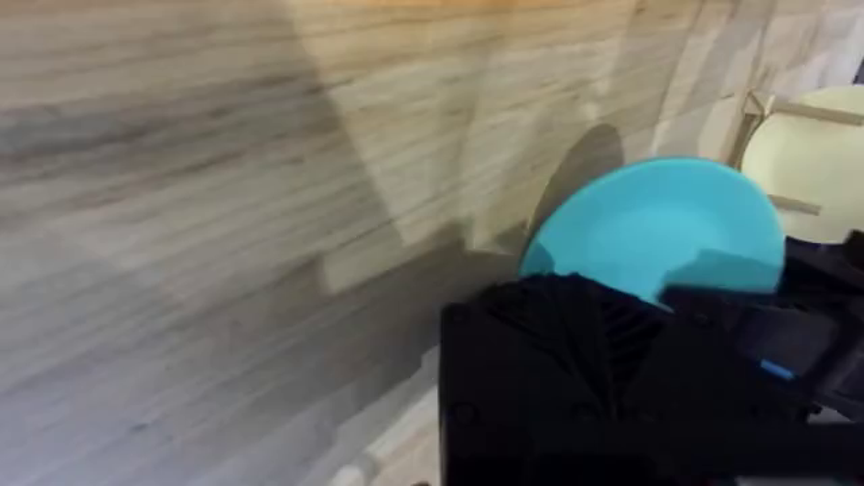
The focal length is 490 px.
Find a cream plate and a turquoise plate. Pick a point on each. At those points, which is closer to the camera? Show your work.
Cream plate: at (813, 161), depth ≈ 36.6 cm
Turquoise plate: at (658, 230), depth ≈ 20.2 cm
Compare the depths: 20.2 < 36.6
Closer to the camera: turquoise plate
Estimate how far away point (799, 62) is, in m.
0.460
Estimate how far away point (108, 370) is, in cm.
9.7
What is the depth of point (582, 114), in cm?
19.6
